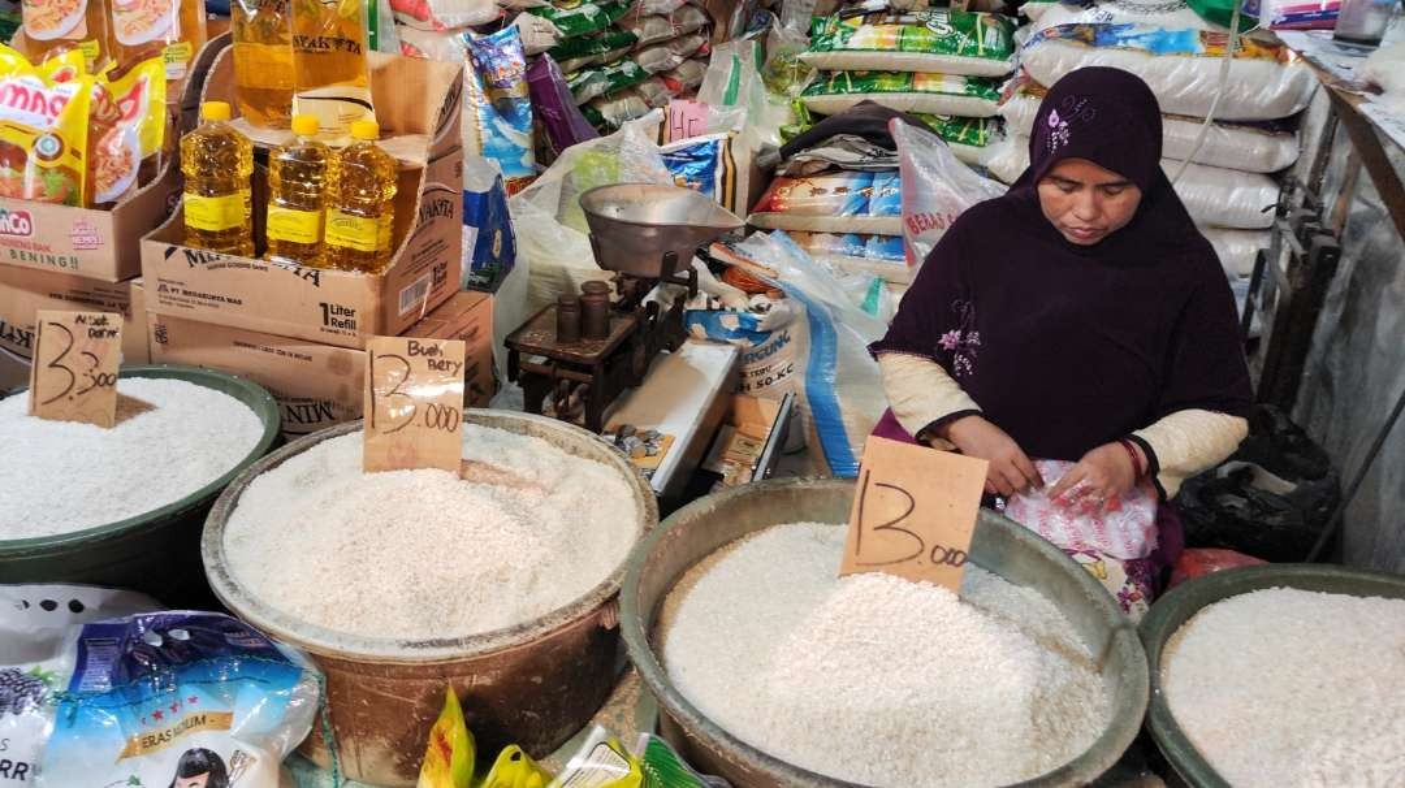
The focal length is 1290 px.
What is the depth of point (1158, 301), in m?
1.542
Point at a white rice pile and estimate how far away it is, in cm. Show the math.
Pixel: (881, 666)
Endpoints: (662, 619), (1105, 717)
Size in pixels = √((1105 - 662)² + (717 - 619)²) = 454 px
True size ≈ 44.2 cm
Depth = focal length × true size / size in pixels = 1290 × 44.2 / 454 = 125.6 cm
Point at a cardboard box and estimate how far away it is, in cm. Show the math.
Pixel: (321, 366)
Endpoints: (159, 363), (491, 354)
Size in pixels = √((491 - 159)² + (363 - 354)²) = 332 px
True size ≈ 43.6 cm
Depth = focal length × true size / size in pixels = 1290 × 43.6 / 332 = 169.4 cm
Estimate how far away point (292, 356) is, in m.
1.675
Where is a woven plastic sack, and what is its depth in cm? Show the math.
Pixel: (1183, 135)
Endpoints: (1001, 104), (1296, 155)
Size in pixels = √((1296 - 1001)² + (155 - 104)²) = 299 px
True size ≈ 56.4 cm
Depth = focal length × true size / size in pixels = 1290 × 56.4 / 299 = 243.3 cm
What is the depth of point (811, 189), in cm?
263.4
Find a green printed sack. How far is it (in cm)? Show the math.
Pixel: (915, 42)
Endpoints: (811, 42), (1014, 42)
Size in pixels = 1014 - 811 = 203 px
True size ≈ 46.4 cm
Depth = focal length × true size / size in pixels = 1290 × 46.4 / 203 = 294.9 cm
